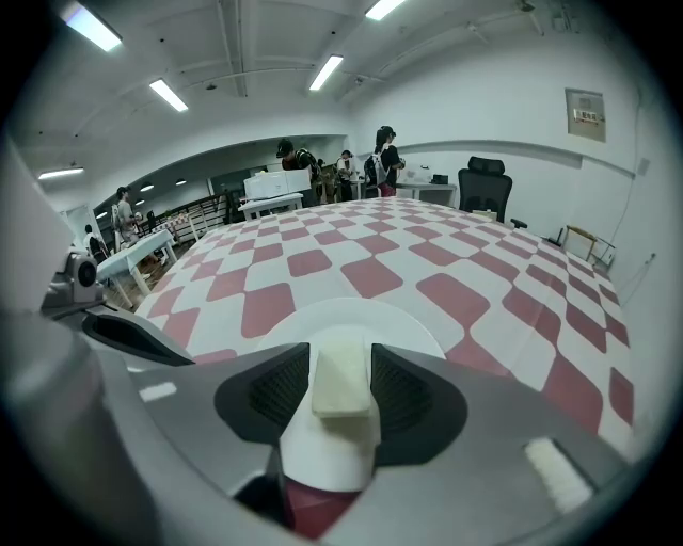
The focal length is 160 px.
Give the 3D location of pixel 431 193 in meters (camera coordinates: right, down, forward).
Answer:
(1.572, -1.327, 2.504)

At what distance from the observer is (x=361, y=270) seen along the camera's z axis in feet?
0.79

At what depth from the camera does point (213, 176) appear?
387.4 cm

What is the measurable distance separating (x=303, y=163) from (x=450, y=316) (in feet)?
7.60

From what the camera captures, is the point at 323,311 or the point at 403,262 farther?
the point at 403,262

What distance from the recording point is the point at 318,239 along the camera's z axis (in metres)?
0.36

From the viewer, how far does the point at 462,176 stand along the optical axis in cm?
120.5

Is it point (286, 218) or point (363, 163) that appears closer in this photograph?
point (286, 218)

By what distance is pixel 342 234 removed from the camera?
383mm

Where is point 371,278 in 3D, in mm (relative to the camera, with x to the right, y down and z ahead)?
(40, 14, 220)

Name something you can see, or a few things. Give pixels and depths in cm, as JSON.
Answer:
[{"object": "white plate", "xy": [351, 317], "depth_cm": 15.6}]

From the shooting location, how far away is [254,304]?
0.19 meters

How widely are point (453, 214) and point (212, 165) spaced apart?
6238 mm

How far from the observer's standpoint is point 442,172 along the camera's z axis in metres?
2.29

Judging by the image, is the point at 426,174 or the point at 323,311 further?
the point at 426,174

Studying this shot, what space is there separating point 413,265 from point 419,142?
337.7 cm

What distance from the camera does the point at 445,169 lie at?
2214mm

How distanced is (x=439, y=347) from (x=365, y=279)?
5.00 inches
